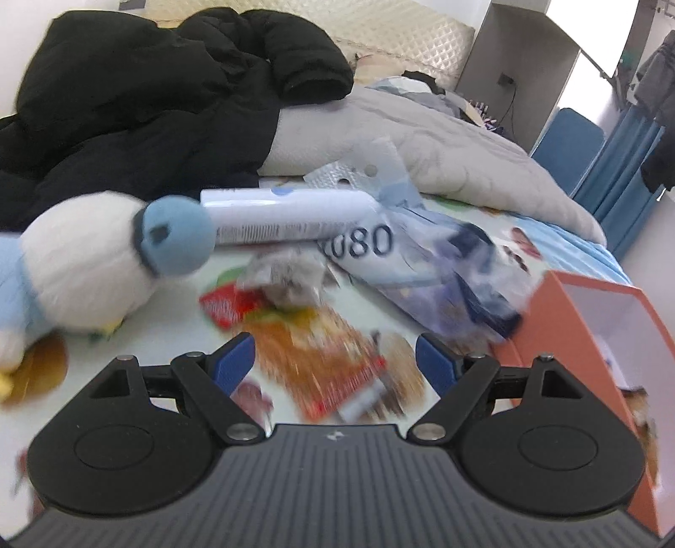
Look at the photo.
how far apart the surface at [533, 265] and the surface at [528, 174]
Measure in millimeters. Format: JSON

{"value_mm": 337}

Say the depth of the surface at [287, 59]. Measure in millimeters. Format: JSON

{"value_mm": 435}

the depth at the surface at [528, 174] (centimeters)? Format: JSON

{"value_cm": 69.1}

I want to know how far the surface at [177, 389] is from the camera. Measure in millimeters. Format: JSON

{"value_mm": 82}

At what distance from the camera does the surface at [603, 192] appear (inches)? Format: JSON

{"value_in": 64.2}

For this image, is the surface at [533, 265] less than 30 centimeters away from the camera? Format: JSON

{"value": false}

